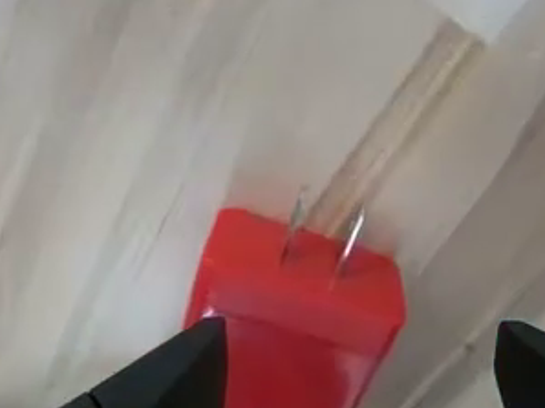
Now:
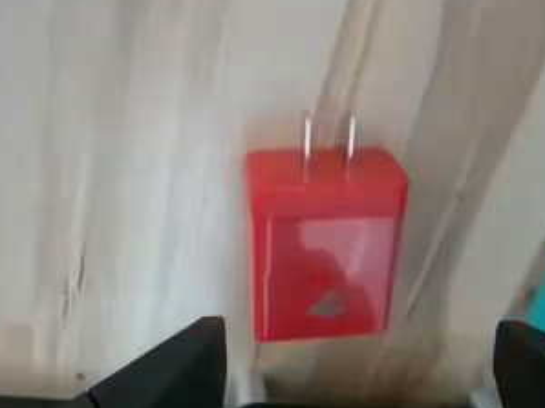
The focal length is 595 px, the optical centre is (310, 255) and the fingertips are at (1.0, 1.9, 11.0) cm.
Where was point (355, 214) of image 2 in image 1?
[325, 333]
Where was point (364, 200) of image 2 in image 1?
[344, 315]
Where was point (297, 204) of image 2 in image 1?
[258, 291]
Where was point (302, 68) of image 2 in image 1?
[325, 131]
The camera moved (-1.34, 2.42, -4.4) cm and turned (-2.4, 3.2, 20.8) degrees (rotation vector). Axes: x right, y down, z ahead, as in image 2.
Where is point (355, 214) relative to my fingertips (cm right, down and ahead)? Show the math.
In image 1: (325, 333)
Lens distortion: small
Corrected for the turn = (325, 333) rotated by (2.4, -3.2, -20.8) degrees = (315, 304)
Parallax in y = 304 - 214 = 90 px
Pixels from centre = 304 - 255 = 49 px
Depth = (focal length * move down - pixels from centre * move ahead) / parallax = (595 * 2.42 - 49 * (-4.4)) / 90 = (1439.9 - (-215.6)) / 90 = 1655.5 / 90 = 18.4 cm
Right of the camera = (x - centre x) * depth / focal length = (355 - 310) * 18.4 / 595 = 1.4 cm
Down from the camera = (y - centre y) * depth / focal length = (214 - 255) * 18.4 / 595 = -1.3 cm
Offset = (right, down, depth) - fingertips = (1.4, -1.3, 18.4) - (1.0, 1.9, 11.0) = (0.4, -3.2, 7.4) cm
Is that point where the fingertips would close? no
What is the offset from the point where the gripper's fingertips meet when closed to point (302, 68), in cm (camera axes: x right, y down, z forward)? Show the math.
In image 1: (325, 131)
Lens distortion: small
Corrected for the turn = (325, 131) rotated by (2.4, -3.2, -20.8) degrees = (242, 114)
Parallax in x = 242 - 302 = -60 px
Pixels from centre = 242 - 310 = -68 px
Depth = (focal length * move right - pixels from centre * move ahead) / parallax = (595 * (-1.34) - (-68) * (-4.4)) / (-60) = (-797.3 - 299.2) / (-60) = -1096.5 / (-60) = 18.3 cm
Right of the camera = (x - centre x) * depth / focal length = (302 - 310) * 18.3 / 595 = -0.2 cm
Down from the camera = (y - centre y) * depth / focal length = (68 - 255) * 18.3 / 595 = -5.8 cm
Offset = (right, down, depth) - fingertips = (-0.2, -5.8, 18.3) - (1.0, 1.9, 11.0) = (-1.2, -7.7, 7.3) cm
Is that point where the fingertips would close? no
